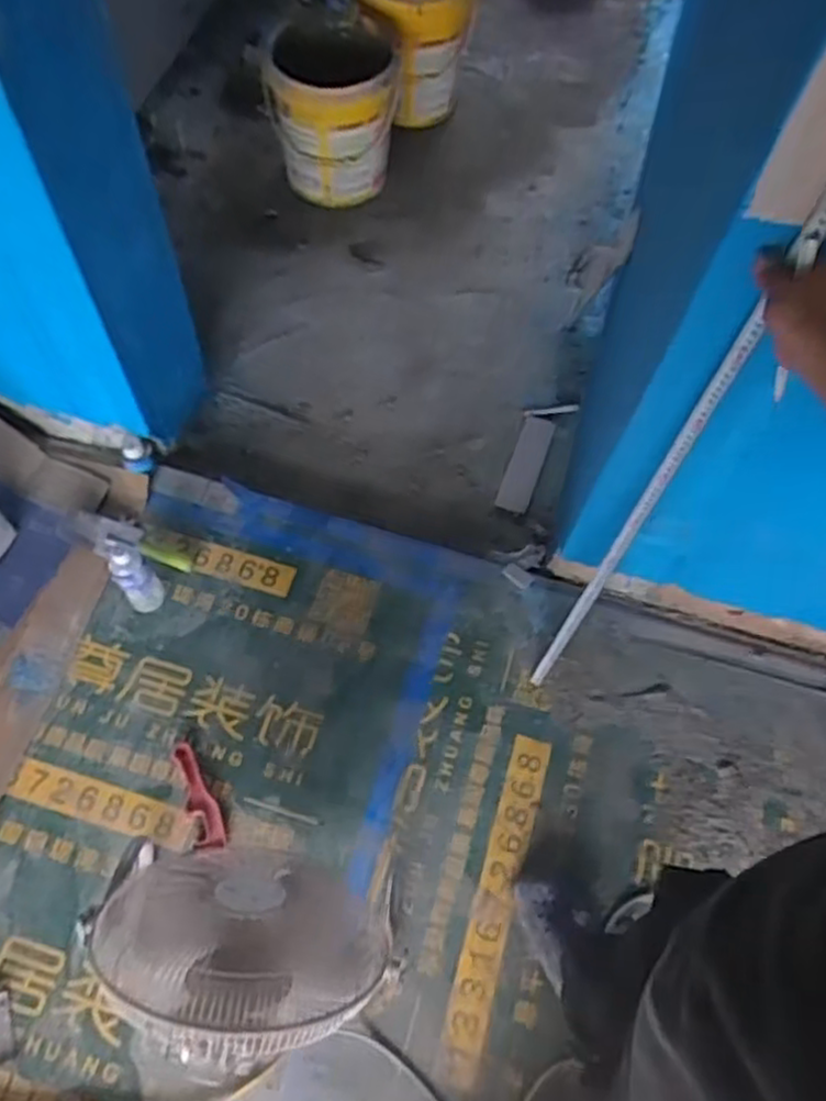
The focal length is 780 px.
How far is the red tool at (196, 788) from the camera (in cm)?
136.0
